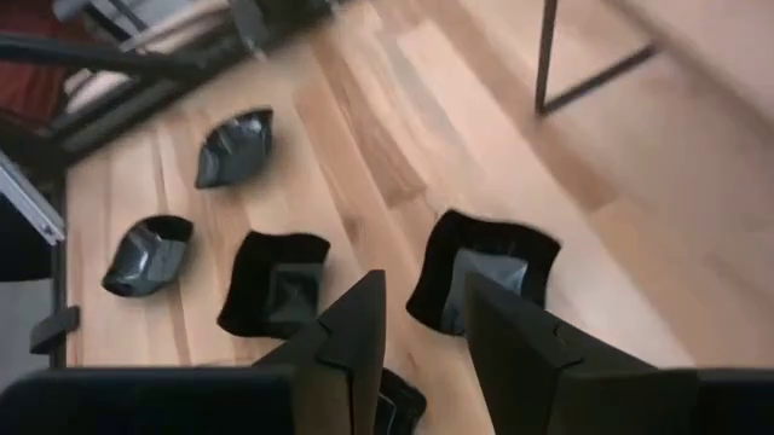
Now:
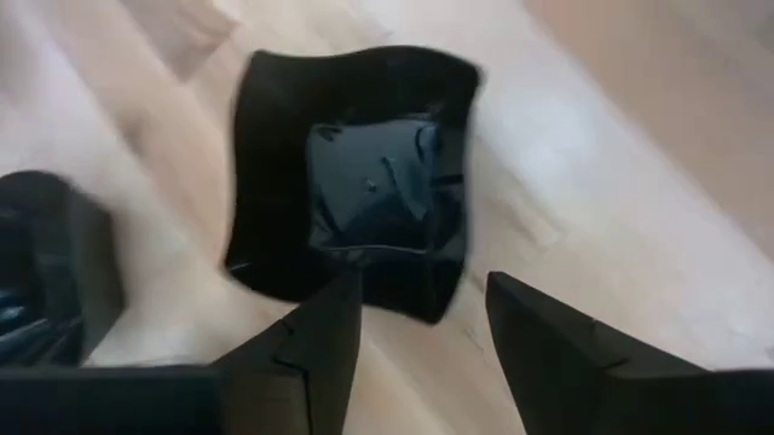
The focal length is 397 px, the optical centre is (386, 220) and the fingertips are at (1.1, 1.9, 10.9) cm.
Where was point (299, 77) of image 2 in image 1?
[465, 226]
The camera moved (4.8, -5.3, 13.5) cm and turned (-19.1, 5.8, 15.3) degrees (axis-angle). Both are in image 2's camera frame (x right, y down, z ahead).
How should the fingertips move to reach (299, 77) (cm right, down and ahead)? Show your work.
Same point in image 1: (465, 226)
Lens distortion: small
Without the rotation = (465, 226) rotated by (19.1, -5.8, -15.3) degrees = (408, 74)
Disparity in x = 408 - 299 = 109 px
Pixels from centre = 408 - 386 = 22 px
Depth = (focal length * move right - pixels from centre * move ahead) / disparity = (397 * 4.8 - 22 * 13.5) / 109 = (1905.6 - 297) / 109 = 1608.6 / 109 = 14.8 cm
Right of the camera = (x - centre x) * depth / focal length = (299 - 386) * 14.8 / 397 = -3.2 cm
Down from the camera = (y - centre y) * depth / focal length = (77 - 220) * 14.8 / 397 = -5.3 cm
Offset = (right, down, depth) - fingertips = (-3.2, -5.3, 14.8) - (1.1, 1.9, 10.9) = (-4.3, -7.2, 3.9) cm
Between the fingers? no
